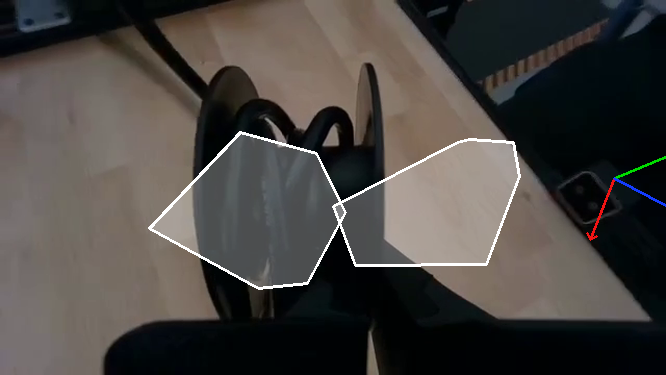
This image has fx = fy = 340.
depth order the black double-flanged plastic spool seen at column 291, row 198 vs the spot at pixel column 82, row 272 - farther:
The spot at pixel column 82, row 272
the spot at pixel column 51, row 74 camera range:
0.374 m
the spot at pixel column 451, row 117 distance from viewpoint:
0.383 m
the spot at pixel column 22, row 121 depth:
0.348 m
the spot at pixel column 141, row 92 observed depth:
0.372 m
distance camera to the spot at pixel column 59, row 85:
0.369 m
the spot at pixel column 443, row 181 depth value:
0.348 m
